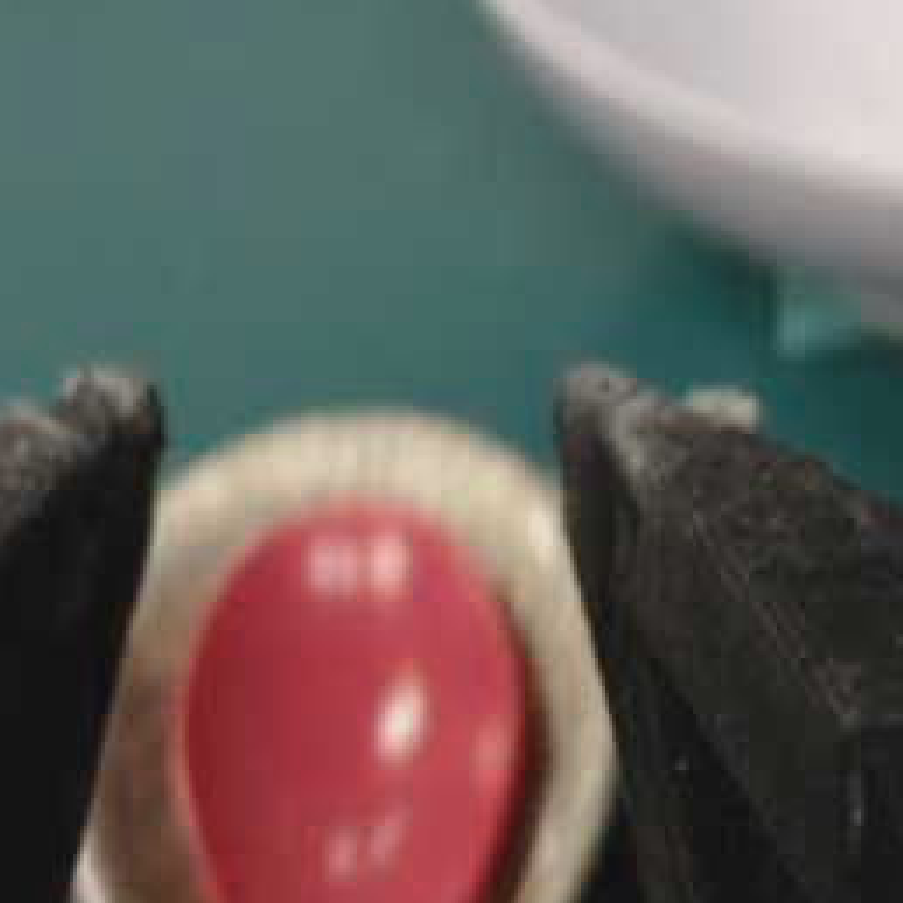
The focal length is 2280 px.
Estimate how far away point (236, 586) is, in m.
0.260
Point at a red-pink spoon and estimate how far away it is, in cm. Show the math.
Position in the image: (355, 680)
Opposite edges: (183, 799), (512, 799)
Size in the image = 512 - 183 = 329 px
Actual size ~ 3.6 cm
Distance from the camera = focal length * actual size / size in the image = 2280 * 3.6 / 329 = 24.9 cm
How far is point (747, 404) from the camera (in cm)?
30.5
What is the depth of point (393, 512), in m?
0.258
